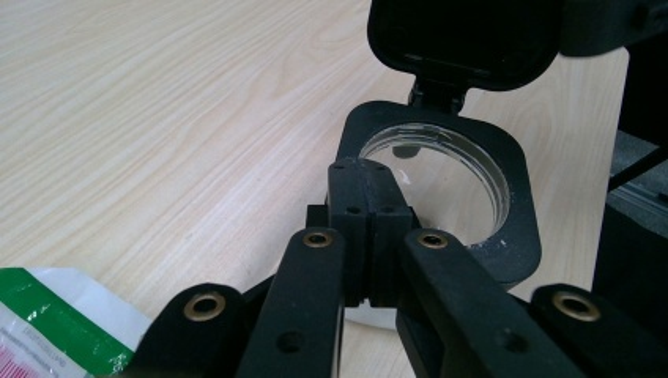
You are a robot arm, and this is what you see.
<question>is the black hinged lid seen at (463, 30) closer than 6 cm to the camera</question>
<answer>No</answer>
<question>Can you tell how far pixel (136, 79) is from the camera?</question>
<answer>26.5 cm</answer>
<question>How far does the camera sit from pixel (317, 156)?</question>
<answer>23.6 cm</answer>
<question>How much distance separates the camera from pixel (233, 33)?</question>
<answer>31.3 cm</answer>
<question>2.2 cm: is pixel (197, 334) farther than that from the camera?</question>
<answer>Yes</answer>
